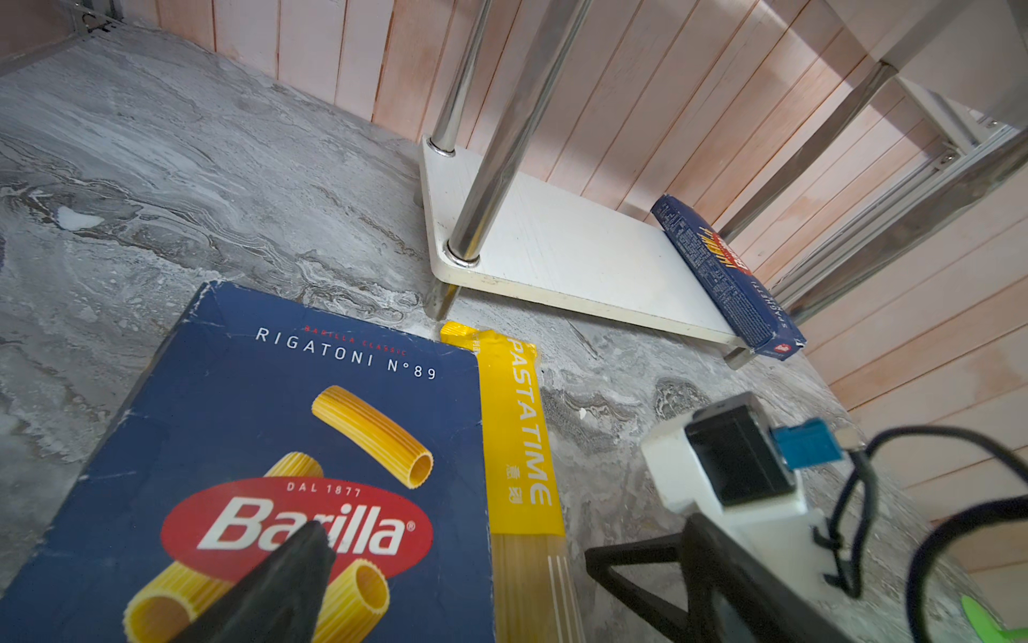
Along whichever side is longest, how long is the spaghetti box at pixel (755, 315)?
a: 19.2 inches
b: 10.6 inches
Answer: b
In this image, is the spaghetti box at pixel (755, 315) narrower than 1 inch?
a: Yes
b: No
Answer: b
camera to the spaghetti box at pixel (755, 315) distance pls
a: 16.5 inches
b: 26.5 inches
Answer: a
